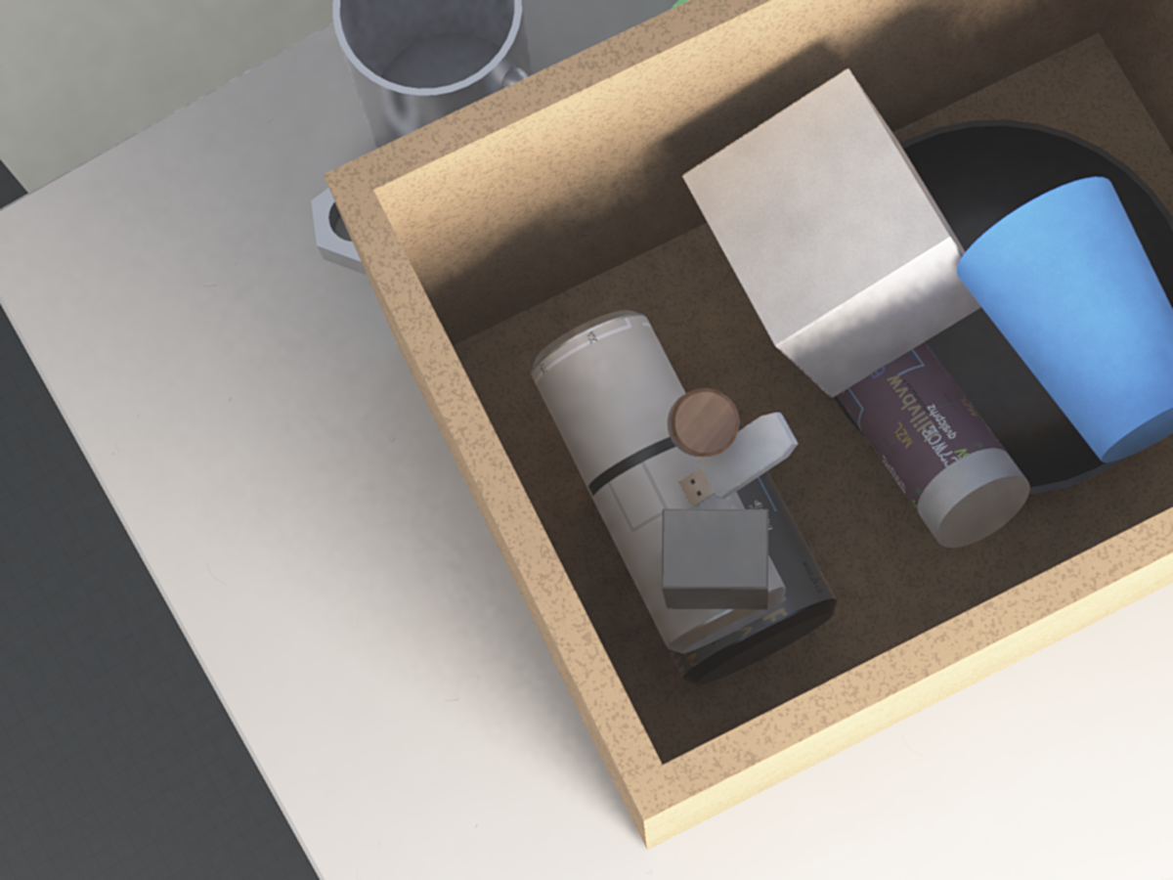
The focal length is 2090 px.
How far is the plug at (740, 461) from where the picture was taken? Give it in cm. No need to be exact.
80 centimetres.
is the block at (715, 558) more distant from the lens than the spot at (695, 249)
No.
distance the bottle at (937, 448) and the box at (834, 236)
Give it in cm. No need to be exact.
10 centimetres.
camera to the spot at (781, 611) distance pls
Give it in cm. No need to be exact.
86 centimetres.
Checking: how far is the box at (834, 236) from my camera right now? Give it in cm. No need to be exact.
80 centimetres.
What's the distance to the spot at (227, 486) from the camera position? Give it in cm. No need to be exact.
96 centimetres.
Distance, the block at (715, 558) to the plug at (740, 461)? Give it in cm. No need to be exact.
5 centimetres.
